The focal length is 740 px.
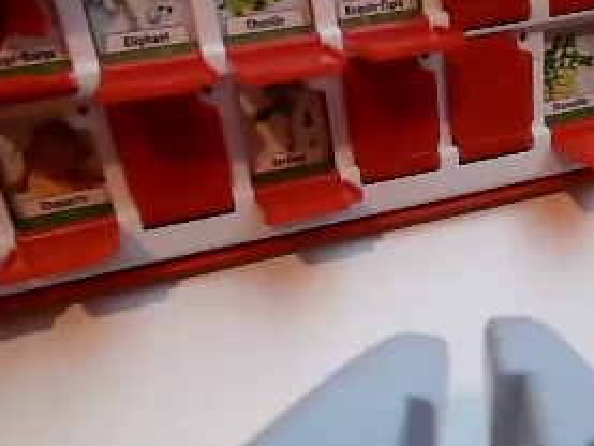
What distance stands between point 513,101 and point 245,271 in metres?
0.10

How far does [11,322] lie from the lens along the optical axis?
22.1cm

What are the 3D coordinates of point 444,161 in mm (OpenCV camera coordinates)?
(45, -19, 223)

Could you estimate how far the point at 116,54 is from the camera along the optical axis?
20.3 cm

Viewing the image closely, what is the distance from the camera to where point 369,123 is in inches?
8.45

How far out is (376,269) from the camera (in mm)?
230

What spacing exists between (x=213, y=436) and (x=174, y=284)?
0.05 meters

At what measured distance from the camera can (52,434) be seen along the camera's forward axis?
208 millimetres

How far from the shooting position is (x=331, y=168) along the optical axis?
8.72 inches

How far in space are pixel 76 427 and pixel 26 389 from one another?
0.058 ft

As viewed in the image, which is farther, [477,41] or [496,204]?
[496,204]

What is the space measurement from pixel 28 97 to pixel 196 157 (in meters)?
0.04

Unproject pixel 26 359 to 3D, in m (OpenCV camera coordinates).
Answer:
(-0.074, 0.038, 0.217)

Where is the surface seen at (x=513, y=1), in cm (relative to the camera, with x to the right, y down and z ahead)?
(6.2, -6.4, 21.0)

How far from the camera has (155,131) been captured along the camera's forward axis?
8.07 inches

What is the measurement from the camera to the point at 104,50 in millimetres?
203

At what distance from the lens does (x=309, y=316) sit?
8.78 inches

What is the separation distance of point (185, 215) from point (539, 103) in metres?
0.11
